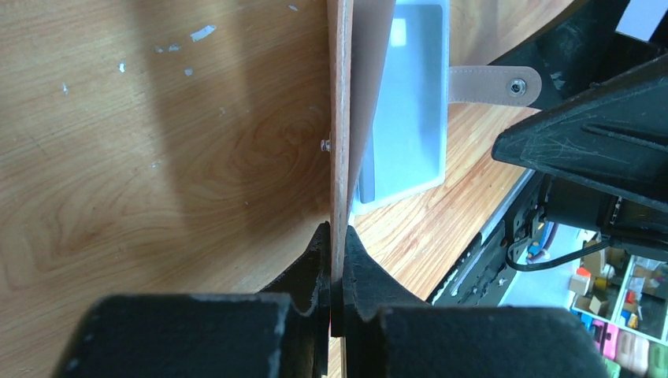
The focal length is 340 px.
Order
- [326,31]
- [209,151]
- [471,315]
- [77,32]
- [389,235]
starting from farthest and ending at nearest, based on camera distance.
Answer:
[389,235], [326,31], [209,151], [77,32], [471,315]

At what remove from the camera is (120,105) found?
0.311 feet

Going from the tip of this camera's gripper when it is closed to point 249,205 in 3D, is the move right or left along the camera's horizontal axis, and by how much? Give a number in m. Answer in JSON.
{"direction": "left", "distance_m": 0.034}

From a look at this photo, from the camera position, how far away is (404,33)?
0.15m

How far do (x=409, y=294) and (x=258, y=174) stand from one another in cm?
7.8

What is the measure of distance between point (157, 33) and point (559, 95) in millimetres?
228

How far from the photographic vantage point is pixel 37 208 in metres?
0.09

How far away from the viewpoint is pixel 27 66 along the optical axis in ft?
0.26

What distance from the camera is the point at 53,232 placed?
0.09m

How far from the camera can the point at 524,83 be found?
0.16 meters

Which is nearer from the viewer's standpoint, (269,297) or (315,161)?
(269,297)

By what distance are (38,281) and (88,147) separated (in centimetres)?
3.8

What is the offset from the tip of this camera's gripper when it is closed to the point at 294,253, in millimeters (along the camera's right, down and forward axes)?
(-19, 10, 3)

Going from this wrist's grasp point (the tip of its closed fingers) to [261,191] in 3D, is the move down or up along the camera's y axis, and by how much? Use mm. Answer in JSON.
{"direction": "up", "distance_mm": 18}

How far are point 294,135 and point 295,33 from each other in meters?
0.04

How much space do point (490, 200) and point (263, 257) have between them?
23.7cm

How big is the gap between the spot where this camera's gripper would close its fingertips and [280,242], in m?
0.03

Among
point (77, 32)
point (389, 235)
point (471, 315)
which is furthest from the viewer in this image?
point (389, 235)

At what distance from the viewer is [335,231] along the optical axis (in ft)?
0.31

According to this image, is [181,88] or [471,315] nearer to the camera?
[471,315]

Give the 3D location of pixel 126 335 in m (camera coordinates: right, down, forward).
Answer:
(-0.020, 0.014, 0.032)

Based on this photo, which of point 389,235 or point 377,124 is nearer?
point 377,124

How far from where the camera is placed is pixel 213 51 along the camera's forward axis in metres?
0.11

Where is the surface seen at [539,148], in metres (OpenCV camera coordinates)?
(0.087, -0.019, 0.147)

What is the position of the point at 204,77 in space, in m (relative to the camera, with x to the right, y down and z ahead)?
(-0.044, -0.037, 0.110)

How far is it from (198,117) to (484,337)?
0.348 ft

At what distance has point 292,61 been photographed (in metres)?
0.13
